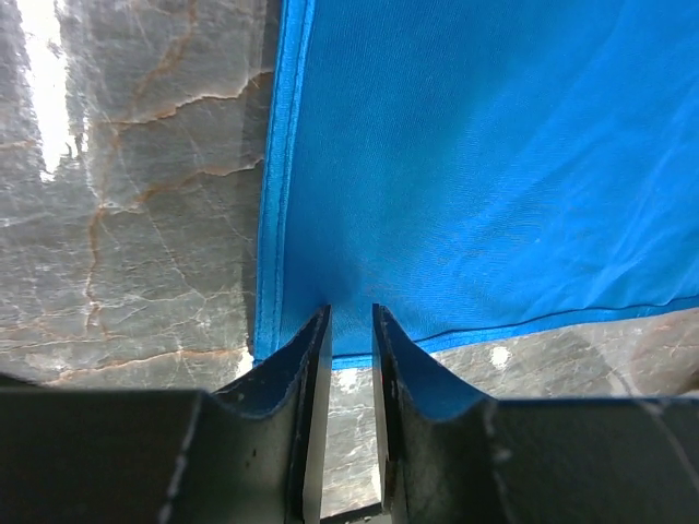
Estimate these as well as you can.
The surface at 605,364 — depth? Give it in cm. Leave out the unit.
30.7
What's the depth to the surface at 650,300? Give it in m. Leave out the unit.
0.263
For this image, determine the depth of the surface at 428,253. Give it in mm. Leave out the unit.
170
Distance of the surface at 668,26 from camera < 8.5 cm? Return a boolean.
false
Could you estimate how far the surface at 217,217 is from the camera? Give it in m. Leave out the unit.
0.125
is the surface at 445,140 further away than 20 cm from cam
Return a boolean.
false
